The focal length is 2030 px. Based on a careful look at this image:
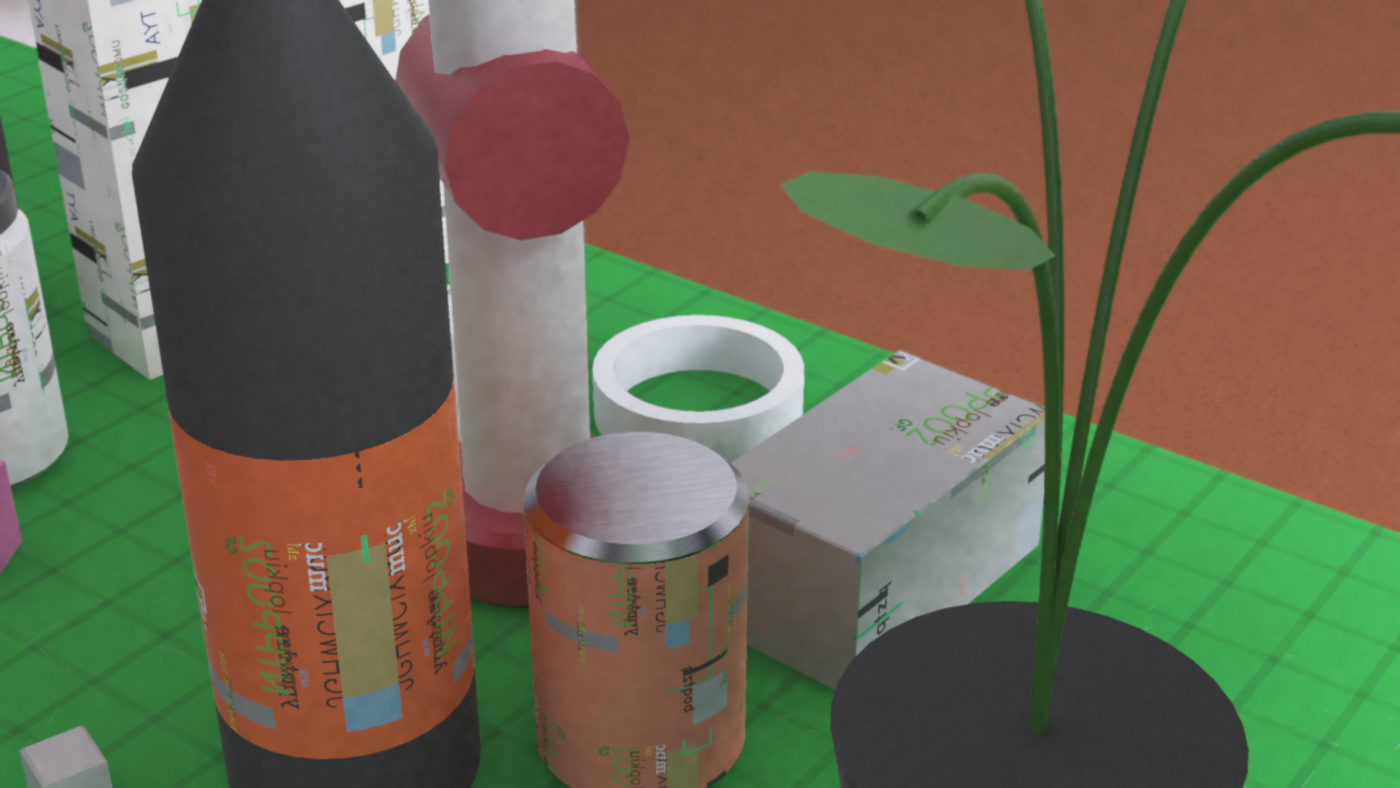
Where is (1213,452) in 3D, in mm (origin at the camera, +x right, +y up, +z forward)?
(527, -60, 2081)

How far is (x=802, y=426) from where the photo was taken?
0.780 m

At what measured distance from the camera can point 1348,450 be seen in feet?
6.839

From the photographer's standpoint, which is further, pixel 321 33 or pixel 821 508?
pixel 821 508

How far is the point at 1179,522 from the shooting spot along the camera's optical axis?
33.04 inches

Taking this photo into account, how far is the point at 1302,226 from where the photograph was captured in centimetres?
252.3

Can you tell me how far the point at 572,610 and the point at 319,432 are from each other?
110mm

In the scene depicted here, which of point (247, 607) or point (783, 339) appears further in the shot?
point (783, 339)

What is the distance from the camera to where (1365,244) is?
8.140 ft

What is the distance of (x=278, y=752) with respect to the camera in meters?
0.657

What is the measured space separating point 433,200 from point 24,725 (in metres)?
0.278

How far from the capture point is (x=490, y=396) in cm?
75.8

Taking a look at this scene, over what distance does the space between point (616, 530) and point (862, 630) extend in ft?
0.416

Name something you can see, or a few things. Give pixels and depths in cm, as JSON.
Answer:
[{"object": "box", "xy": [886, 510], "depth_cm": 73.2}]

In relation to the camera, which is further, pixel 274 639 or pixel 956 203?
pixel 274 639

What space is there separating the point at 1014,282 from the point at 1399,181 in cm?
60.5

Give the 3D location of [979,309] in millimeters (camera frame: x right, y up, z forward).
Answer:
(322, 97, 2339)

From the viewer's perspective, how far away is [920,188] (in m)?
0.384
